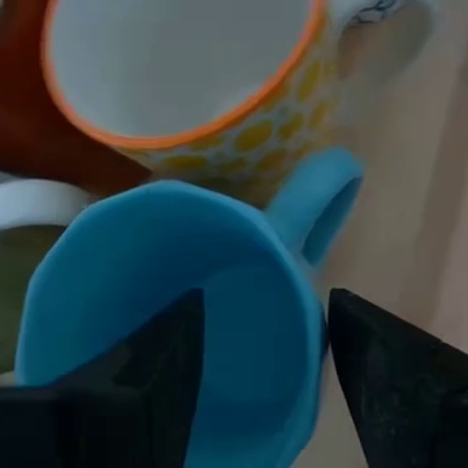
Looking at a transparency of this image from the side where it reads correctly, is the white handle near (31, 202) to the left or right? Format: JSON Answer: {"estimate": "left"}
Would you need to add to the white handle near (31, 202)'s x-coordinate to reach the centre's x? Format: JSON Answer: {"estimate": "yes"}
